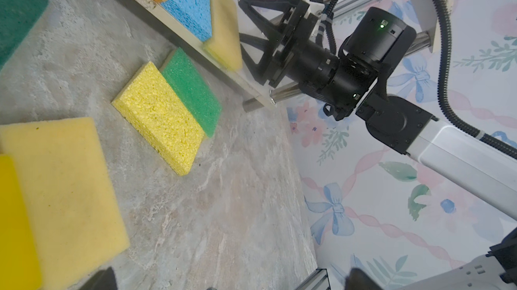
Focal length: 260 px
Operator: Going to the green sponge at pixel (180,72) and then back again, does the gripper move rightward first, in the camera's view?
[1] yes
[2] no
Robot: 2
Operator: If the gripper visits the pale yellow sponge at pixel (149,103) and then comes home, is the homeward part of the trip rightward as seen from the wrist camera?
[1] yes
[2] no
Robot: 1
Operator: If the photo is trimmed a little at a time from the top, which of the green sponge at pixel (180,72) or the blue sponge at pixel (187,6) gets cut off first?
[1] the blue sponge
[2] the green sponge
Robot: 1
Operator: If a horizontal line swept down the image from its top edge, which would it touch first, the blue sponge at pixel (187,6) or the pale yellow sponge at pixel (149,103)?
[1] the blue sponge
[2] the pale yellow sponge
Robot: 1
